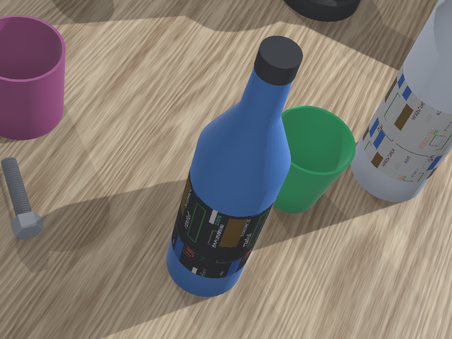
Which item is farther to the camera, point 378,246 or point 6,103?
point 378,246

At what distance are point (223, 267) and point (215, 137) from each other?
15.4 centimetres

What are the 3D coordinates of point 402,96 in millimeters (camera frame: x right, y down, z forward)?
(171, -71, 729)

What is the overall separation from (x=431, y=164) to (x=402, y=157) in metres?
0.03

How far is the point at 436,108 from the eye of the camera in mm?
705

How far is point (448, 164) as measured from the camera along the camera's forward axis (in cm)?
88.0

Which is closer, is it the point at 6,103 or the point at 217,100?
the point at 6,103

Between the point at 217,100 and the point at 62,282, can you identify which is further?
the point at 217,100

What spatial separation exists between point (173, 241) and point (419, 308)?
0.866 feet

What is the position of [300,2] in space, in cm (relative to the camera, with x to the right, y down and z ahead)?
(9.5, -21.4, 96.0)

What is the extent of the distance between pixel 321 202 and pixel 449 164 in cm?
17.7

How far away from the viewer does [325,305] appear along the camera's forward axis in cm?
74.2

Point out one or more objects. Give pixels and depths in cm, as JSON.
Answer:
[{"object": "bolt", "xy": [22, 207], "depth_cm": 71.6}, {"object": "cup", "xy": [313, 152], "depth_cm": 80.1}]

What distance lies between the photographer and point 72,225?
73.7cm

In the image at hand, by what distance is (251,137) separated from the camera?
0.55m

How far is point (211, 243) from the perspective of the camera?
0.64 meters

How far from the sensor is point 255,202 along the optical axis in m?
0.59

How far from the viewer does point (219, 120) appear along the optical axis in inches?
22.47
